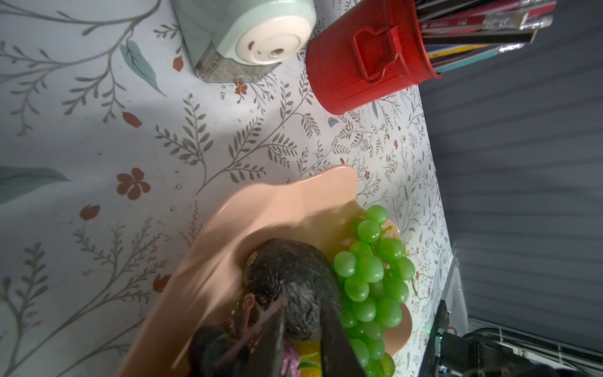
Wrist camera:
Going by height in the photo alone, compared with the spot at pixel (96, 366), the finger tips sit higher.
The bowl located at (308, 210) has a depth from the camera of 17.7 centimetres.
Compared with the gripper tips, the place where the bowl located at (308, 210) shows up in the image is higher.
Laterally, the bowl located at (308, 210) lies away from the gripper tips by 0.8 centimetres to the right.
